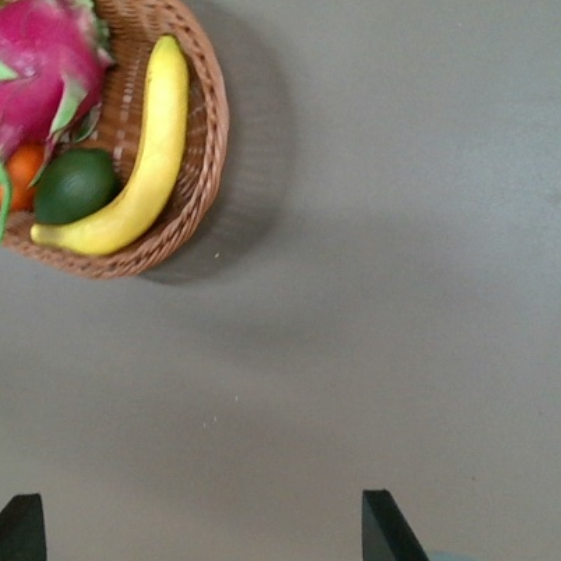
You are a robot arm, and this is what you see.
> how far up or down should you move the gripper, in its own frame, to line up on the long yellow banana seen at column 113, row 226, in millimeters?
91 millimeters up
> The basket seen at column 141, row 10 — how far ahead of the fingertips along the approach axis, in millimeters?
293 millimeters
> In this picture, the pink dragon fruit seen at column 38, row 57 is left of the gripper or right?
Left
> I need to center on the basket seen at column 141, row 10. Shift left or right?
Left
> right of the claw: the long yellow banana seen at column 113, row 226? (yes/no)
No
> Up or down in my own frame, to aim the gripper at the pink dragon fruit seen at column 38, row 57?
Up
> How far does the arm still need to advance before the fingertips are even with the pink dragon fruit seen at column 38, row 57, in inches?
10.9 inches
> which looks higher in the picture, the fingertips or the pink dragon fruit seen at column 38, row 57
The pink dragon fruit seen at column 38, row 57
